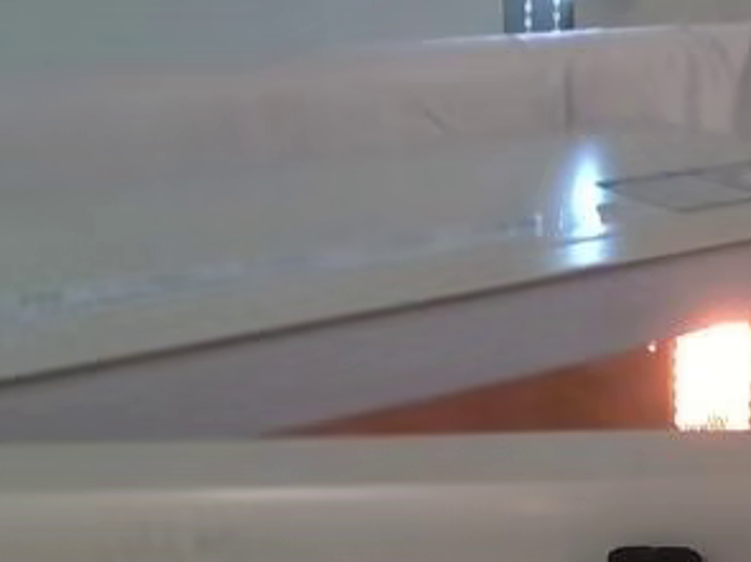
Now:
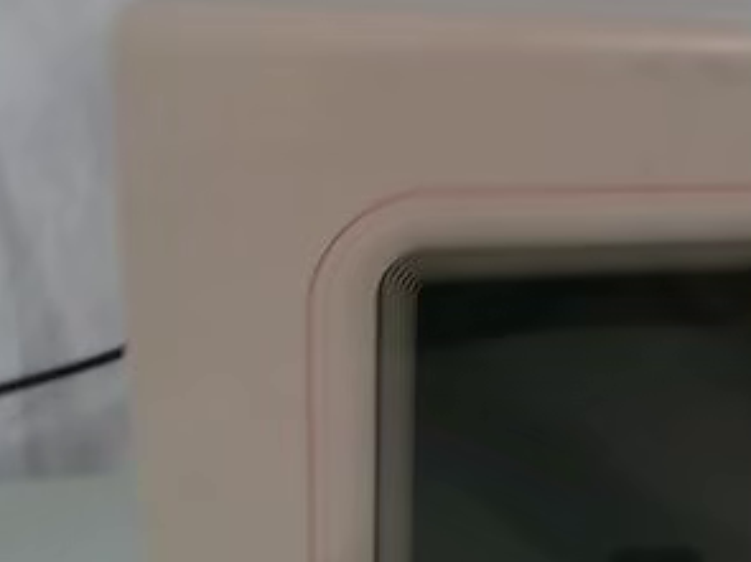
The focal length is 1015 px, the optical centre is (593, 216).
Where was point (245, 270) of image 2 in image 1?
out of view
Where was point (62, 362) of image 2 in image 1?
out of view
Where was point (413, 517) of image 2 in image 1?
out of view
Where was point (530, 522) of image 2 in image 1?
out of view
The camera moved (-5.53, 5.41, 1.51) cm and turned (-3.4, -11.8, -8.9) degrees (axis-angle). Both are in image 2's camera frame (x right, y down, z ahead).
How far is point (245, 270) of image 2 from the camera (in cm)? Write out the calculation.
Same point in image 1: out of view, so can't triangulate
Depth ≈ 21.3 cm
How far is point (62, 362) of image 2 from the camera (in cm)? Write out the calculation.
Same point in image 1: out of view, so can't triangulate
Depth ≈ 52.8 cm
